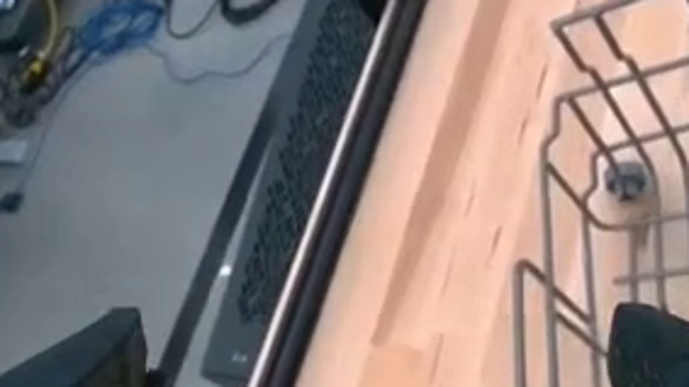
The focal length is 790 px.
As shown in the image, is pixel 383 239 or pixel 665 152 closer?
pixel 665 152

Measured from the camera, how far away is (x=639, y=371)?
0.329 ft

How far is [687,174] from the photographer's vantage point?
0.512 metres

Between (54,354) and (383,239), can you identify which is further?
(383,239)

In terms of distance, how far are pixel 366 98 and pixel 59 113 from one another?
2296 mm

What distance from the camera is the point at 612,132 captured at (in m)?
0.566

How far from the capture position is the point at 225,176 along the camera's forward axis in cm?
211.5

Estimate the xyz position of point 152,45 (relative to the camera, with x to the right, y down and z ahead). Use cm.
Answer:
(-64.9, -49.8, 264.4)

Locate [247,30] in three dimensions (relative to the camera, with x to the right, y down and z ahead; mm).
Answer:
(-298, -494, 2403)

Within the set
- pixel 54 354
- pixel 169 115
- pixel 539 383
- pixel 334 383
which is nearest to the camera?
pixel 54 354

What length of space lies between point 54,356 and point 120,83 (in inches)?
105.48

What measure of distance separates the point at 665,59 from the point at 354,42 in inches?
12.36

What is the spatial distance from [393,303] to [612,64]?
0.240m

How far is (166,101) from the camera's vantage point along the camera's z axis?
243.7cm

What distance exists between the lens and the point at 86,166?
2.490 meters

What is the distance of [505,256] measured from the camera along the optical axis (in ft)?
1.834

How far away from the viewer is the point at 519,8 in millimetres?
674

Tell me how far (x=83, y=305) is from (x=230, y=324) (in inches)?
54.17

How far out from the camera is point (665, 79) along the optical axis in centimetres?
56.4

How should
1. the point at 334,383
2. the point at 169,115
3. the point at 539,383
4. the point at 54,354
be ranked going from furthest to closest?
1. the point at 169,115
2. the point at 334,383
3. the point at 539,383
4. the point at 54,354

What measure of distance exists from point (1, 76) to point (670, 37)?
2949mm

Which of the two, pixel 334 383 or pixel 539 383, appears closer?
pixel 539 383

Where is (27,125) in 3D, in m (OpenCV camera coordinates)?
(-1.144, -0.245, 2.807)
